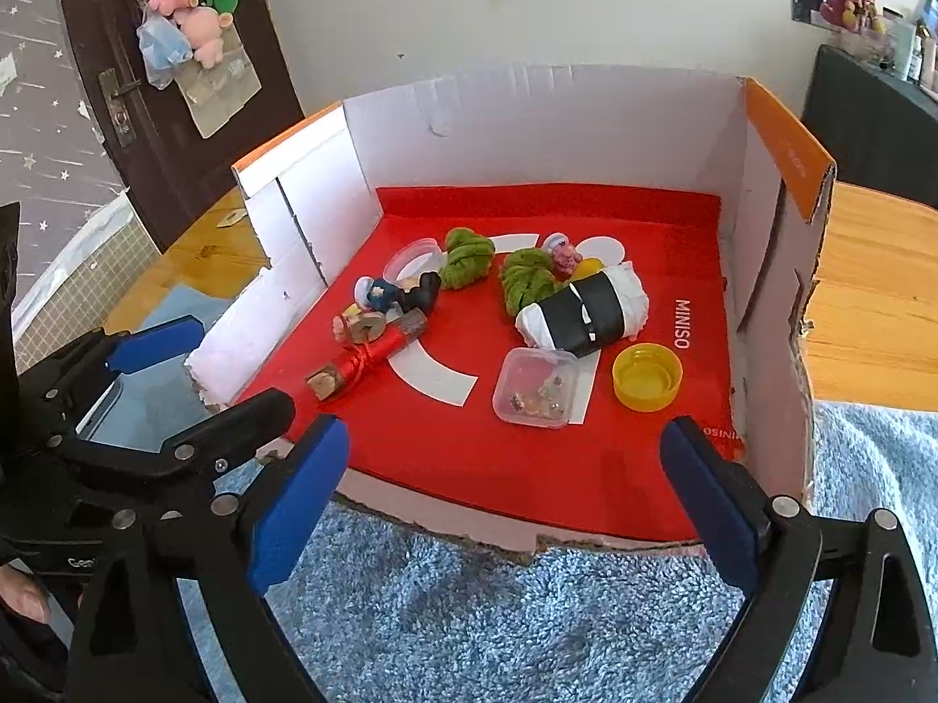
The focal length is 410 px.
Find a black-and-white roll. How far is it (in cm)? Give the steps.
Pixel: (588, 308)
Opposite edges: (525, 342), (645, 290)
Size in pixels = √((645 − 525)² + (342 − 290)²) = 131 px
Physical size ≈ 6.4 cm
Distance = focal length × physical size / size in pixels = 410 × 6.4 / 131 = 20.0 cm
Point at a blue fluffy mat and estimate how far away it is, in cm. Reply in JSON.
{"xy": [506, 625], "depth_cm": 11.4}
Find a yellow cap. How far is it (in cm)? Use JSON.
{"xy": [646, 375], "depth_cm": 16.9}
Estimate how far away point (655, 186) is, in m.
0.240
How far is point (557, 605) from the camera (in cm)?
11.8
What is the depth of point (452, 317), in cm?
23.1
